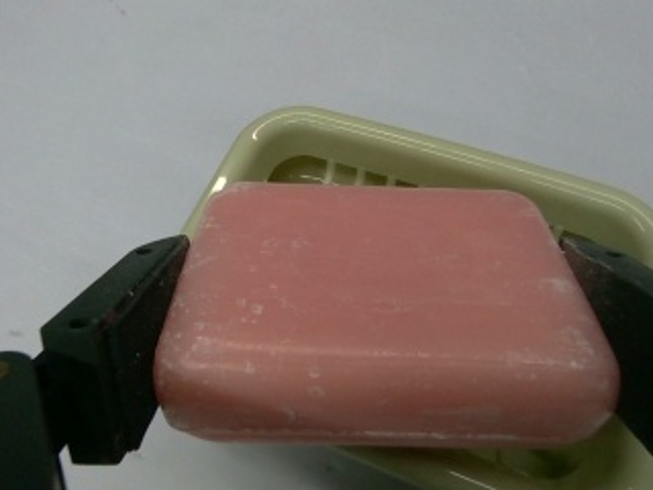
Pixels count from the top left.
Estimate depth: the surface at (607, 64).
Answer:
172 millimetres
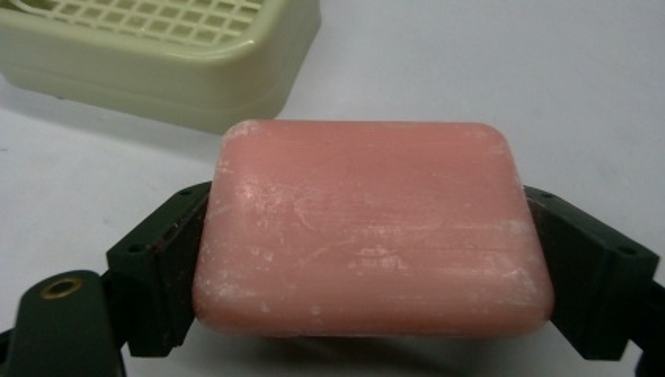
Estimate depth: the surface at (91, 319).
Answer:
52 millimetres
